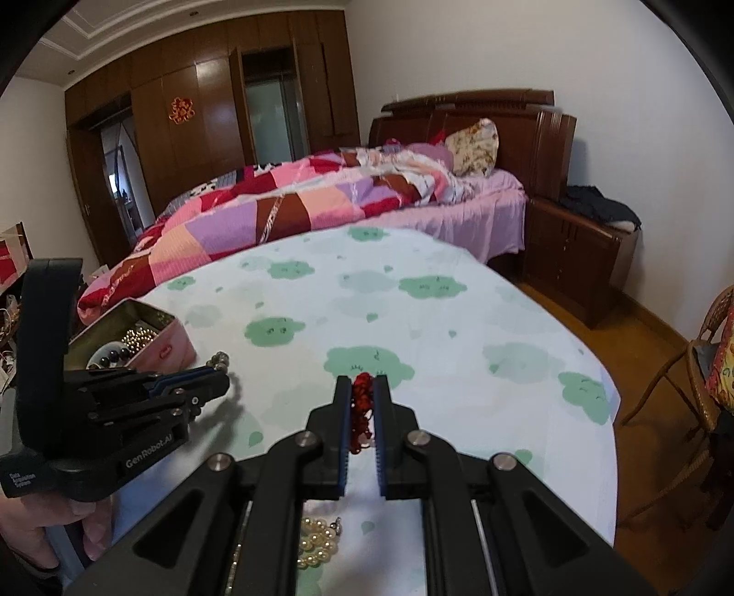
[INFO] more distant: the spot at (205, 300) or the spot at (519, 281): the spot at (519, 281)
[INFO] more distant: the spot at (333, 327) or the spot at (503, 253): the spot at (503, 253)
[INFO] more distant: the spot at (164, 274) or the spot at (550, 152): the spot at (550, 152)
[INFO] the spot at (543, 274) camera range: 1.157 m
